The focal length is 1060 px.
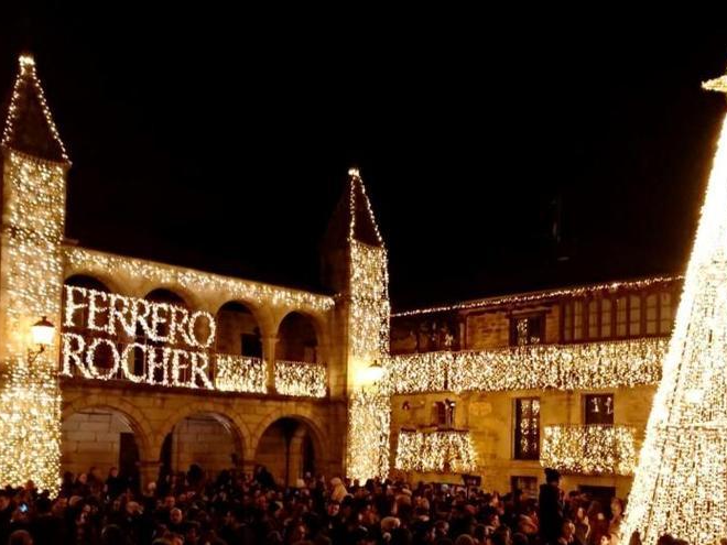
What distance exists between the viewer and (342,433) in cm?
2780

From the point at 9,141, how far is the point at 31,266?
98.7 inches

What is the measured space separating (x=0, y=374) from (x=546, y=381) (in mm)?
14566

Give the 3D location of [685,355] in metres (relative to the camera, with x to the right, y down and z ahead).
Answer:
(4.21, 1.08, 13.72)

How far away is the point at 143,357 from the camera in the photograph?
25075 mm

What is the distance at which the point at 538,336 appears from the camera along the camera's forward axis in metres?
30.1

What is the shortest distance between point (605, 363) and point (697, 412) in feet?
43.5

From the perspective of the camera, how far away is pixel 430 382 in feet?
104

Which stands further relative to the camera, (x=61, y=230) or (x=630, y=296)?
(x=630, y=296)

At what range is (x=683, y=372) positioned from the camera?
13.8 m

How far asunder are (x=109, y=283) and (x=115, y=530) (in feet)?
45.5

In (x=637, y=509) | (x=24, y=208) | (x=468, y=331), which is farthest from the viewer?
(x=468, y=331)

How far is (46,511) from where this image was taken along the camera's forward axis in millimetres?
13204

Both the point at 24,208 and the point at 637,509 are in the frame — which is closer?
the point at 637,509

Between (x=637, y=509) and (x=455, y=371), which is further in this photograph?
(x=455, y=371)

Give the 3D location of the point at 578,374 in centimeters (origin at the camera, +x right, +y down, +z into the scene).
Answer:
(572, 272, 2793)

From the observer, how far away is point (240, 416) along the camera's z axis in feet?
84.3

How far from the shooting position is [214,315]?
25.8 meters

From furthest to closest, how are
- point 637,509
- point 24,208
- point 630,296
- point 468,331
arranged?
point 468,331
point 630,296
point 24,208
point 637,509

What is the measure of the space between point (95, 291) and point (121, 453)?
715cm

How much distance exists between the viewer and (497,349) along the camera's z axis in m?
30.0

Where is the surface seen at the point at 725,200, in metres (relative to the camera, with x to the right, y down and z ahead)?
(4.53, -0.90, 13.11)

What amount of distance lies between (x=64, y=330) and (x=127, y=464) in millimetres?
6086
